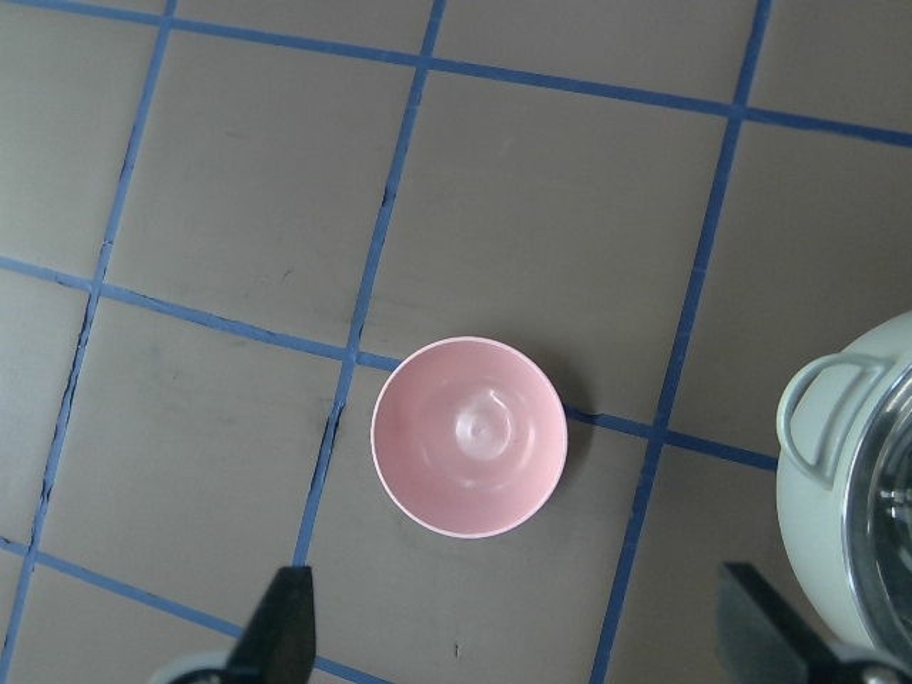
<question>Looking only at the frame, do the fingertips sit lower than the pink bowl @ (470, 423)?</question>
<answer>yes</answer>
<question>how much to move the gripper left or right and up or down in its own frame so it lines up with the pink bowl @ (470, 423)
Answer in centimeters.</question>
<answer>0.4 cm to the left, 3.7 cm down</answer>
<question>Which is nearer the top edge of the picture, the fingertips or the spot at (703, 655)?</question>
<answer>the fingertips</answer>
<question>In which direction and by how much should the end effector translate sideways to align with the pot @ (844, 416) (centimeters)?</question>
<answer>18.9 cm to the right</answer>
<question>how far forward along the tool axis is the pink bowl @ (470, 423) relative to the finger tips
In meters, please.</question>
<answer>0.328 m</answer>
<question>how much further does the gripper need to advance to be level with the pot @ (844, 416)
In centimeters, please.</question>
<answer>18.5 cm</answer>
